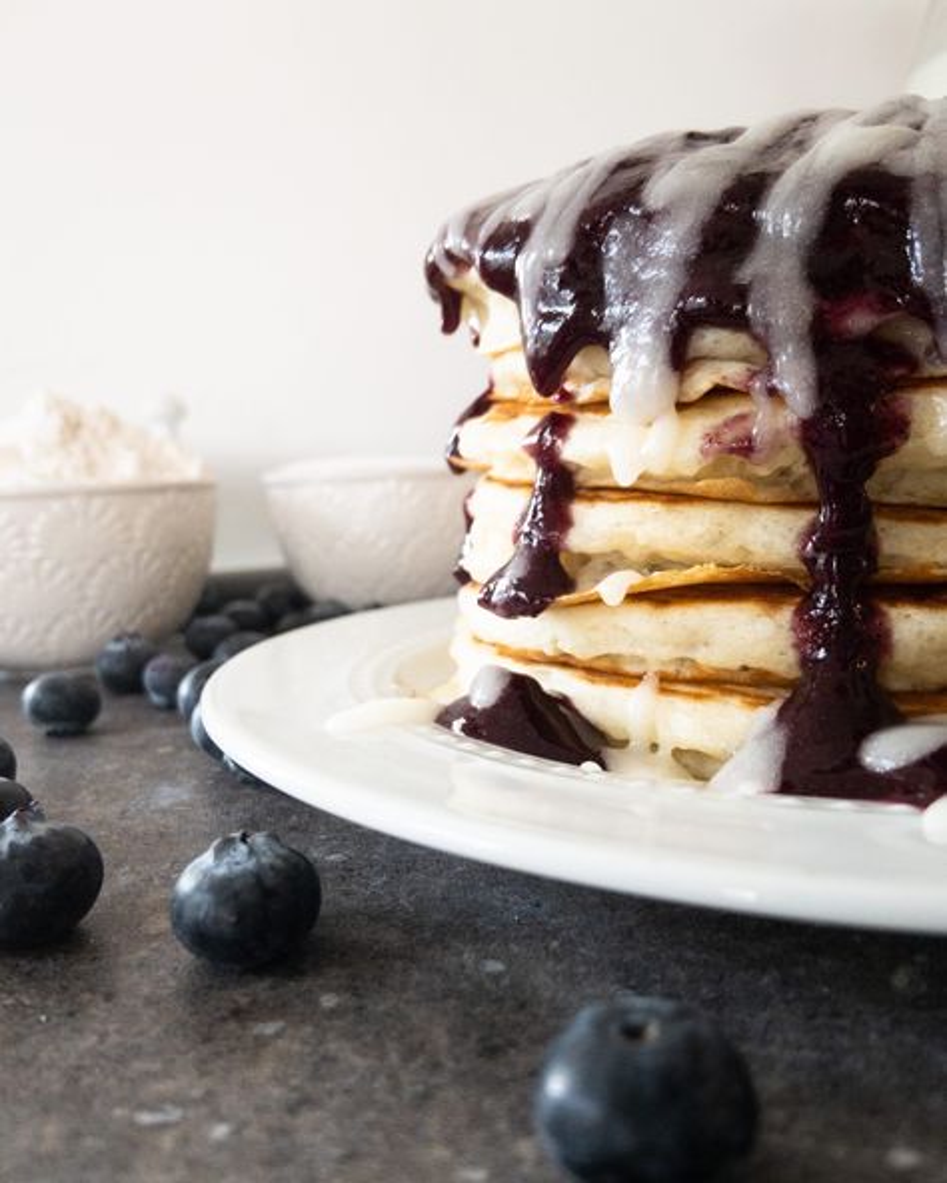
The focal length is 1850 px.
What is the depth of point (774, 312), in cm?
19.9
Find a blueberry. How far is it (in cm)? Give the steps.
Position in the image: (644, 1096)
Edge pixels: (538, 1086), (756, 1106)
Apparent size = sqrt((756 - 538)^2 + (1106 - 1086)^2) = 219 px
Actual size ≈ 1.7 cm
Depth = focal length * actual size / apparent size = 1850 * 1.7 / 219 = 14.4 cm
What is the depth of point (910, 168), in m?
0.20
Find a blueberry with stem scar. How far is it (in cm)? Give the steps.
Position in the image: (246, 900)
Edge pixels: (172, 928), (316, 874)
Apparent size = sqrt((316 - 172)^2 + (928 - 874)^2) = 154 px
Actual size ≈ 1.5 cm
Depth = focal length * actual size / apparent size = 1850 * 1.5 / 154 = 18.0 cm
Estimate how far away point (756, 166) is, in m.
0.21
